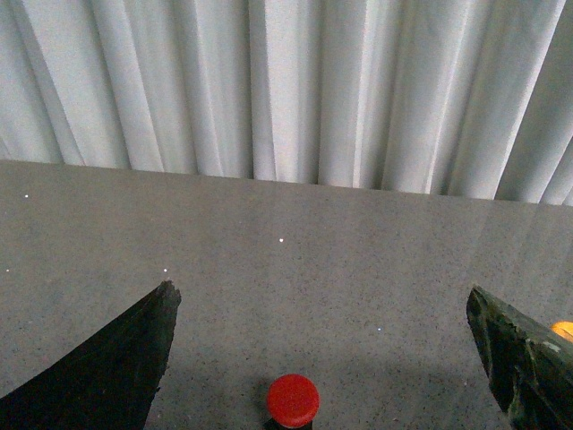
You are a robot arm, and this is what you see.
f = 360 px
estimated depth of point <549, 214>: 25 in.
estimated depth of point <376, 324>: 16 in.
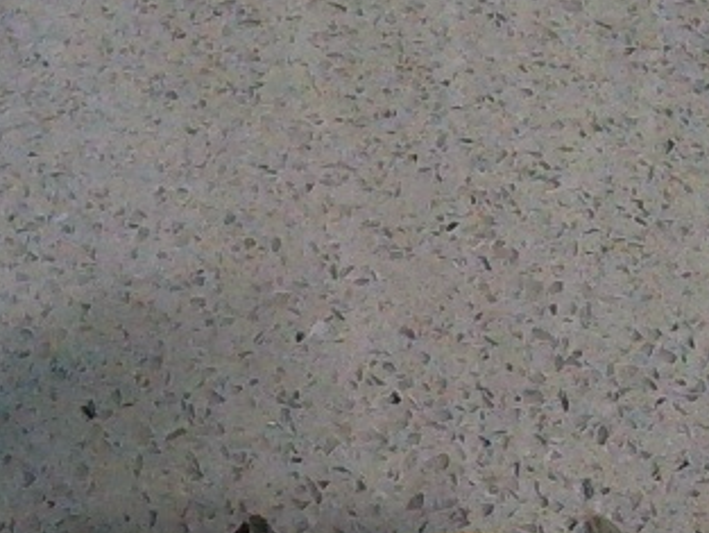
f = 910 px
estimated depth of point <295, 139>: 8 in.
estimated depth of point <53, 325>: 7 in.
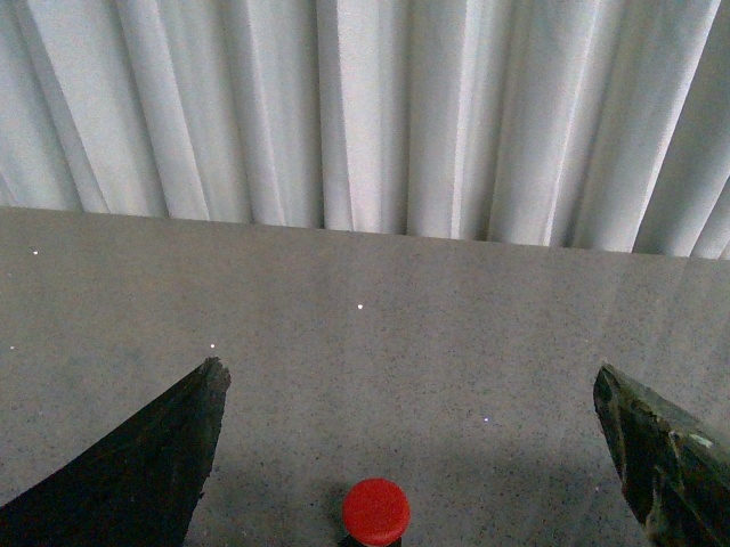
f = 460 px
estimated depth of point <168, 143>: 27 in.
estimated depth of point <30, 378>: 18 in.
